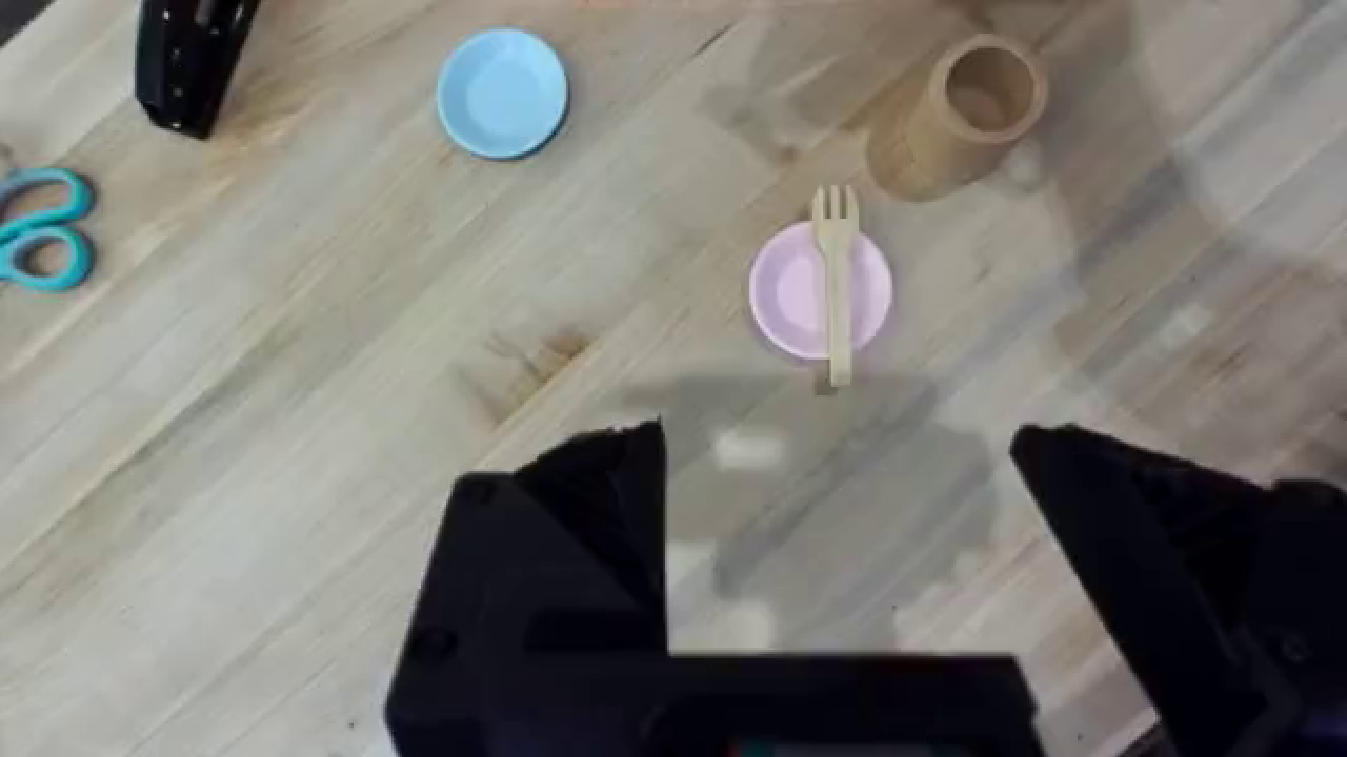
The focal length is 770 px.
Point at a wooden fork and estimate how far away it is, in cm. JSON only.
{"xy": [834, 282], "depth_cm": 43.3}
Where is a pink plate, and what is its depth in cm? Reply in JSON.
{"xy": [790, 299], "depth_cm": 44.0}
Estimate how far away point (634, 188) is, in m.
0.456
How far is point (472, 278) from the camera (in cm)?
45.9
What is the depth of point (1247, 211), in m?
0.428
